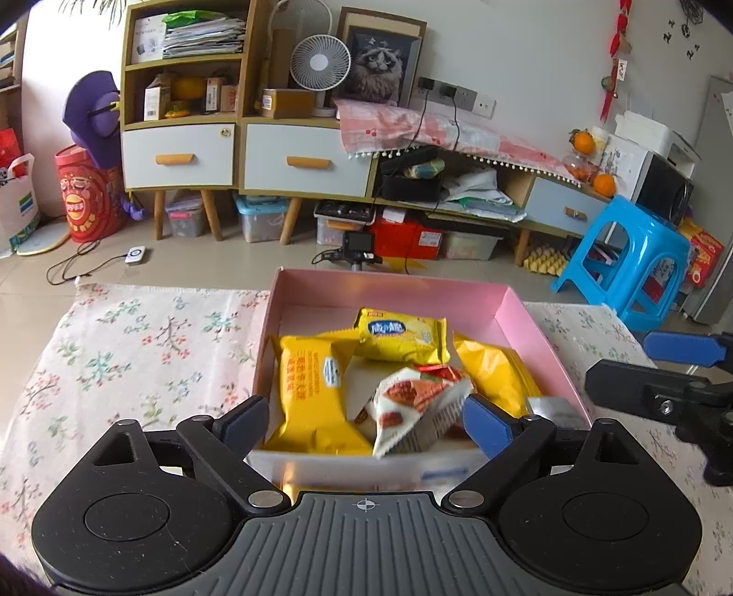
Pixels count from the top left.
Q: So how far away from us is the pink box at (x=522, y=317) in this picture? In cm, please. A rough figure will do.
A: I'd say 33 cm.
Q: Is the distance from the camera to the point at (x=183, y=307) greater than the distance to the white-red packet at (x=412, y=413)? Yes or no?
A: yes
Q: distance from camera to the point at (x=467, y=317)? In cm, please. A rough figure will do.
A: Roughly 37 cm from the viewpoint.
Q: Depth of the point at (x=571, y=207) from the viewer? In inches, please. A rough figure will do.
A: About 42 in.
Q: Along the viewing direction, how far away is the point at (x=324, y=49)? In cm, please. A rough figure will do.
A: Maybe 77 cm.
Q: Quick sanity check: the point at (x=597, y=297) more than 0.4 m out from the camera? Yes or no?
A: yes
